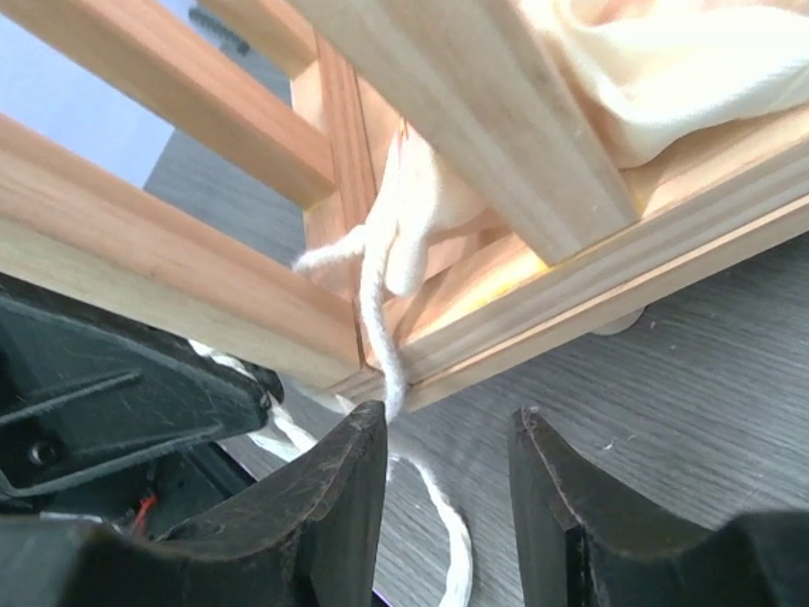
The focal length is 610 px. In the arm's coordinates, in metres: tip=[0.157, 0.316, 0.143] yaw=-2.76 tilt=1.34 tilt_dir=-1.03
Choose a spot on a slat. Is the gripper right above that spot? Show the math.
Slat: at (446, 53)
Going straight down, the gripper lands at: (621, 498)
Gap right in the image ~ 0.043 m, after correcting for the viewing angle (in raw pixels, the point is left of the landing spot)
Gap up in the image ~ 0.035 m
Image right, in the arm's axes = (cos(yaw), sin(yaw)) = (cos(-2.76), sin(-2.76)) = (-0.928, -0.372)
Image up, in the arm's axes = (-sin(yaw), cos(yaw)) = (0.372, -0.928)
Move = gap right * image right + gap up * image up = 0.043 * (-0.928, -0.372) + 0.035 * (0.372, -0.928) = (-0.027, -0.048) m
Target = tip + move = (0.157, 0.316) + (-0.027, -0.048) = (0.130, 0.268) m
Distance to move = sqrt((-0.027)**2 + (-0.048)**2) = 0.055 m
Lined up (within 0.02 m)? 0.055 >= 0.02, so no
